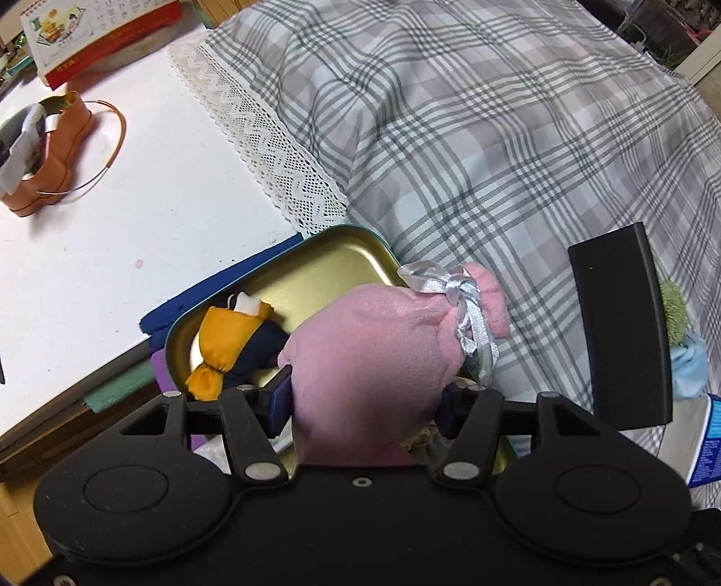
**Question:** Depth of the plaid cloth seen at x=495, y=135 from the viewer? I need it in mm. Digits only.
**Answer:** 255

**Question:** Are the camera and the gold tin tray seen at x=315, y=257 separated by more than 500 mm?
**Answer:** no

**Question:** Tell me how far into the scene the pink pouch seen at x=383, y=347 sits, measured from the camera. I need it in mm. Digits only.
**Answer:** 109

